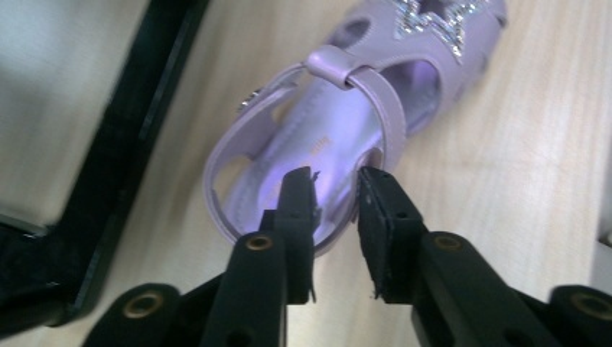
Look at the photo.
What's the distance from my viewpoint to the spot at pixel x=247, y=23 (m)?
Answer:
0.187 m.
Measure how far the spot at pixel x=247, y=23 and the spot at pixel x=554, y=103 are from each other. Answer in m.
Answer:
0.182 m.
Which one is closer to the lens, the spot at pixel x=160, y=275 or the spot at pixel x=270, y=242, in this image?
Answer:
The spot at pixel x=270, y=242.
